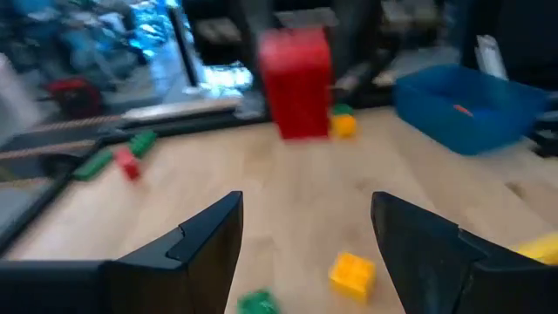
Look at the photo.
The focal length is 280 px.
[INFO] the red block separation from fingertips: 63mm
